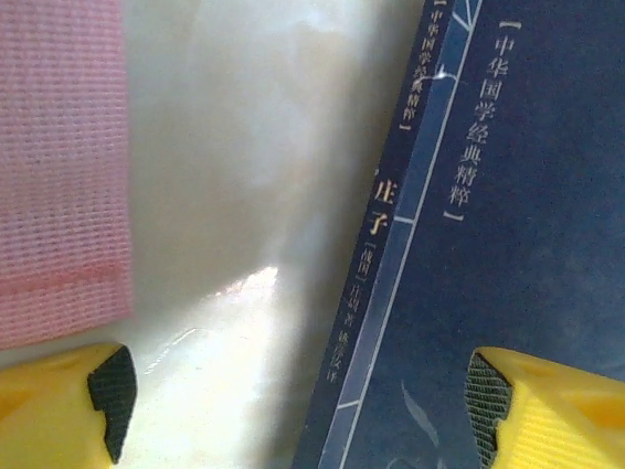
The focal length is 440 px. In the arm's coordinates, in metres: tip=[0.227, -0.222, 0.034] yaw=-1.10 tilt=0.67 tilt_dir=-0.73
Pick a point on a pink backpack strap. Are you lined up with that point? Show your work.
Pink backpack strap: at (44, 138)
Where the gripper would land if it went straight down: (250, 327)
Offset right in the picture ≈ -0.040 m
Offset up in the picture ≈ 0.049 m
Picture right, in the arm's axes = (cos(yaw), sin(yaw)) = (cos(-1.10), sin(-1.10)) = (0.454, -0.891)
Picture up, in the arm's axes = (-sin(yaw), cos(yaw)) = (0.891, 0.454)
Move = offset right × picture right + offset up × picture up = -0.040 × (0.454, -0.891) + 0.049 × (0.891, 0.454) = (0.025, 0.058) m
Target = tip + move = (0.227, -0.222) + (0.025, 0.058) = (0.252, -0.164) m
Length of the move = √(0.025² + 0.058²) = 0.063 m
Lined up (within 0.02 m)? 0.063 ≥ 0.02, so no
